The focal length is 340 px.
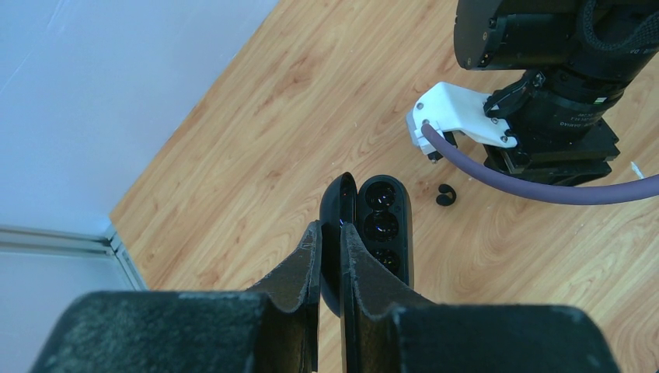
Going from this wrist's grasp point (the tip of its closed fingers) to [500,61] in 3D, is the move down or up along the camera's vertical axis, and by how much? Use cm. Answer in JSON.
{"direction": "up", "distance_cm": 9.3}

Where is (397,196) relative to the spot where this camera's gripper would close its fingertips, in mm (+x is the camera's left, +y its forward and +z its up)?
(-30, 7, 14)

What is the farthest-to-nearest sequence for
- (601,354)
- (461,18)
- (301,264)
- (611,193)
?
(461,18)
(611,193)
(301,264)
(601,354)

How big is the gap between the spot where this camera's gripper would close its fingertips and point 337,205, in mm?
11

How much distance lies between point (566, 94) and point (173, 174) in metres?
0.59

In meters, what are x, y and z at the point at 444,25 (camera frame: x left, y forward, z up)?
(-0.153, 0.468, 0.231)

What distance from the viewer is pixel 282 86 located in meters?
0.56

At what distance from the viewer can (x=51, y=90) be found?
0.47 m

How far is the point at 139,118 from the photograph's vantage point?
1.879ft

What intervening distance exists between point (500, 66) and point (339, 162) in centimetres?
29.6

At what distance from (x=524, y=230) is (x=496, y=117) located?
161mm

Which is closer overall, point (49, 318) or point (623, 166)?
point (623, 166)

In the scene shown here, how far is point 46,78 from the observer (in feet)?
1.49

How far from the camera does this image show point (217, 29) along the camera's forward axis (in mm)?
569

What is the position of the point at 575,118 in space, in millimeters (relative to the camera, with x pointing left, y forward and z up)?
(-170, 236, 51)

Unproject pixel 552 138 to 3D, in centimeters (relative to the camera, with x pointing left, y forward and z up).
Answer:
(-16.7, 25.5, 3.9)

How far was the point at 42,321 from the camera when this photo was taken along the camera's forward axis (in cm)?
47.3

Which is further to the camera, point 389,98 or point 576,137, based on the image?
point 389,98

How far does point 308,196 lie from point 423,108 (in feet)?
0.81

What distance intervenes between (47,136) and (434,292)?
23.25 inches

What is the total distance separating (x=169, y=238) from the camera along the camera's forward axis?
57.0 centimetres

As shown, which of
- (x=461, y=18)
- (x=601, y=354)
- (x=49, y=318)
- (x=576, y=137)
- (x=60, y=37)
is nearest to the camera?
(x=601, y=354)

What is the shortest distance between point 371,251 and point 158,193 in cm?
57.0

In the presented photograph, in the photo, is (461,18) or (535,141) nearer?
(461,18)

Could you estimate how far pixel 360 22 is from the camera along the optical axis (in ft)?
1.72

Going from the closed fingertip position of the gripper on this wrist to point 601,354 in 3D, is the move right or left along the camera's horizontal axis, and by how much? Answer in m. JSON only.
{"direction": "right", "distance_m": 0.027}

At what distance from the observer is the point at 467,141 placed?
0.42m
